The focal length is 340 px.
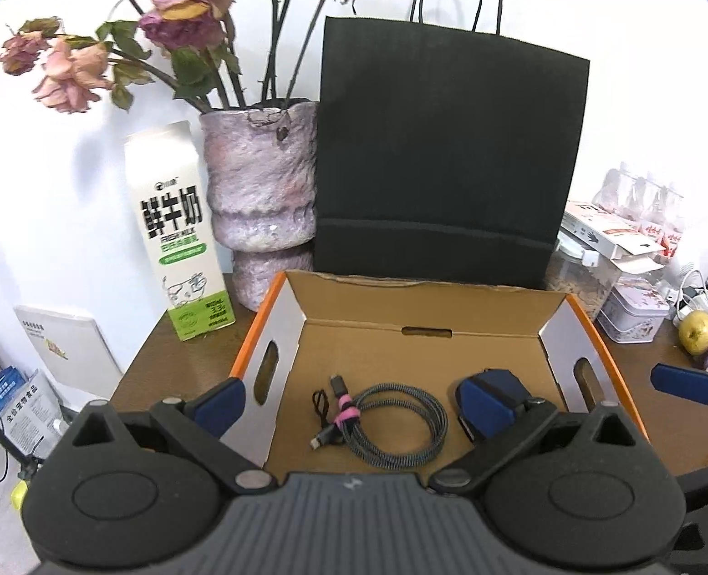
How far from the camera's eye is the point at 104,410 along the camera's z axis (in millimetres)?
72

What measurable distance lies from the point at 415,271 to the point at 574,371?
20.4 cm

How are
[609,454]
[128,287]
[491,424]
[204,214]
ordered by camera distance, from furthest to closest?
[128,287] > [204,214] > [491,424] > [609,454]

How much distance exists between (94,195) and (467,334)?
24.20 inches

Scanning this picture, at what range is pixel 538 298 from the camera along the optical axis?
340 millimetres

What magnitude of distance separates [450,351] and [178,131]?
0.367m

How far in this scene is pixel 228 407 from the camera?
0.117 metres

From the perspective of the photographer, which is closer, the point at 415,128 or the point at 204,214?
the point at 415,128

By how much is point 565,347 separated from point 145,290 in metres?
0.663

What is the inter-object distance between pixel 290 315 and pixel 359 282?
80 mm

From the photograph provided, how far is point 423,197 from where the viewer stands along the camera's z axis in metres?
0.315

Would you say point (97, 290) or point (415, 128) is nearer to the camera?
point (415, 128)

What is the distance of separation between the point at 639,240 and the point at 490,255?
19.4 centimetres

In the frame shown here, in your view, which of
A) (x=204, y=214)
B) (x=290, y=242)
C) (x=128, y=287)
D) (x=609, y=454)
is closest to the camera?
(x=609, y=454)

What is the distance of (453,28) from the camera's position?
22.8cm

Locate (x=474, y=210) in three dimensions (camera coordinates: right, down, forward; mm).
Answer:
(119, -76, 315)

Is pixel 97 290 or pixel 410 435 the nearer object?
pixel 410 435

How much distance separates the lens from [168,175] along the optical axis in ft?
0.874

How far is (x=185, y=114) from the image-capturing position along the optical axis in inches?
14.71

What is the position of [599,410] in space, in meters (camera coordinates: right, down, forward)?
(0.071, 0.035, 0.074)

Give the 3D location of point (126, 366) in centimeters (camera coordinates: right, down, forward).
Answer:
(-56.3, 19.2, 68.9)

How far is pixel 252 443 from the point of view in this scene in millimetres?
230

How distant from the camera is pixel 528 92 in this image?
9.46 inches
